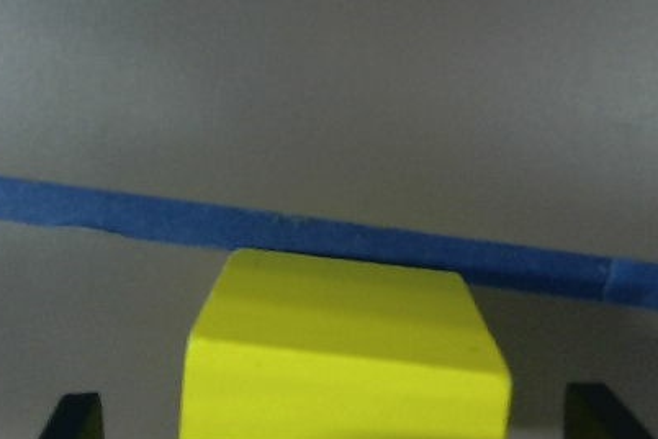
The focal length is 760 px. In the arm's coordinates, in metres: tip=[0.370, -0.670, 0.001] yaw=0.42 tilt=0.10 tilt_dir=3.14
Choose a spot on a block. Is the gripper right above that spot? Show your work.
Block: pixel (347, 385)
Where the gripper would land: (328, 406)
Offset right in the image ~ 0.004 m
Offset up in the image ~ 0.022 m
Image right, in the arm's axes = (cos(yaw), sin(yaw)) = (cos(0.42), sin(0.42)) = (0.913, 0.408)
Image up, in the arm's axes = (-sin(yaw), cos(yaw)) = (-0.408, 0.913)
Move = offset right * image right + offset up * image up = 0.004 * (0.913, 0.408) + 0.022 * (-0.408, 0.913) = (-0.005, 0.022) m
New position = tip + move = (0.370, -0.670) + (-0.005, 0.022) = (0.365, -0.648) m
Length of the move = sqrt((-0.005)**2 + 0.022**2) = 0.023 m
Lined up (within 0.02 m)? 0.023 >= 0.02, so no
